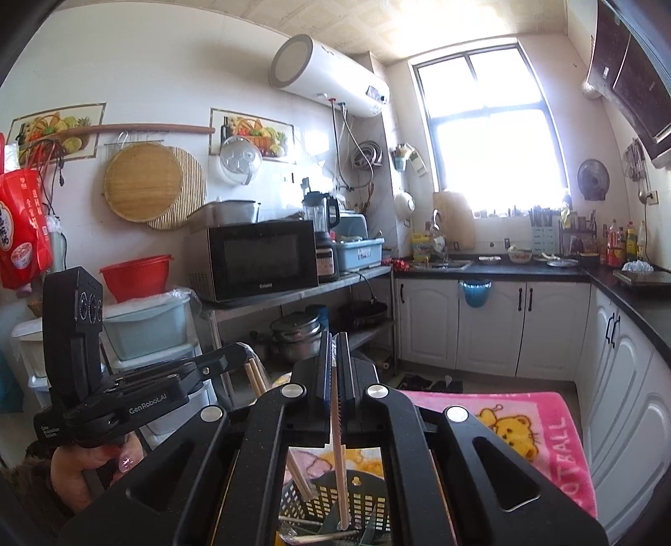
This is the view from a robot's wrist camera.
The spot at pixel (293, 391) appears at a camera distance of 79 millimeters.
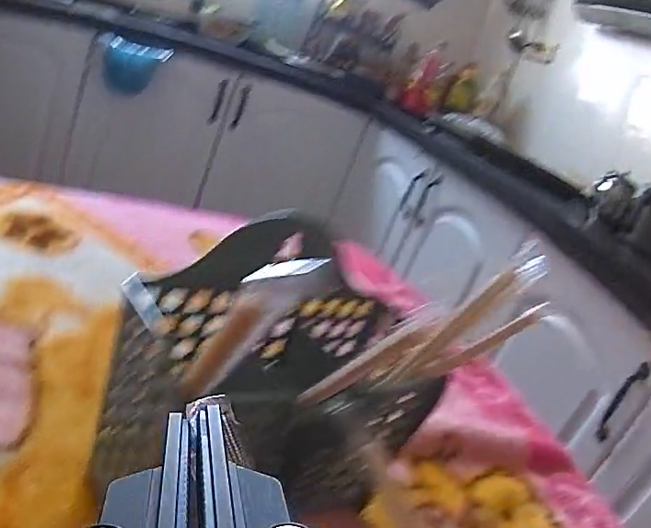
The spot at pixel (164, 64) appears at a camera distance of 1453 millimeters.
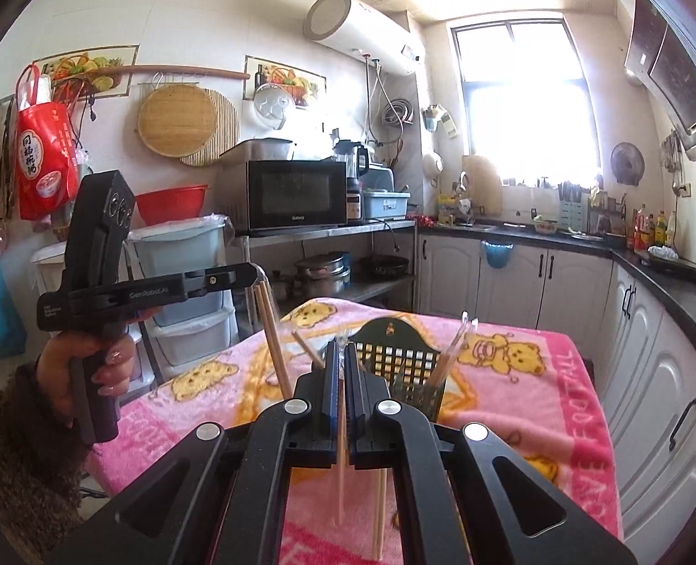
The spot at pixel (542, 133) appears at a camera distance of 1527 millimeters.
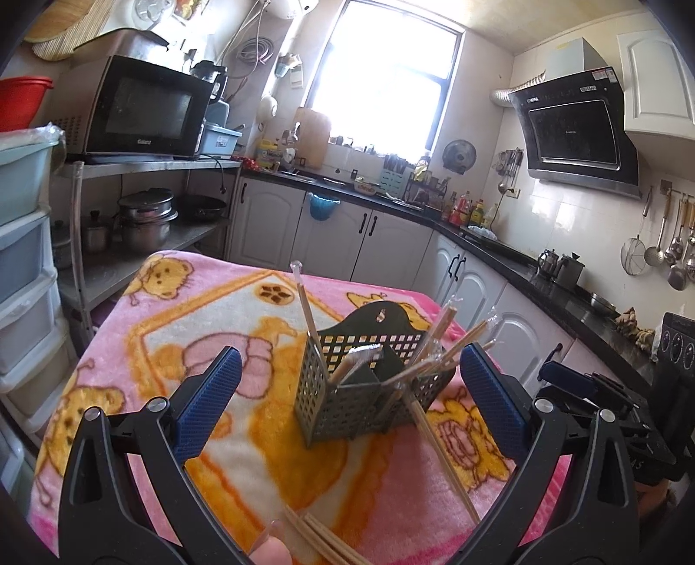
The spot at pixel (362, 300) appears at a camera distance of 676 millimeters.
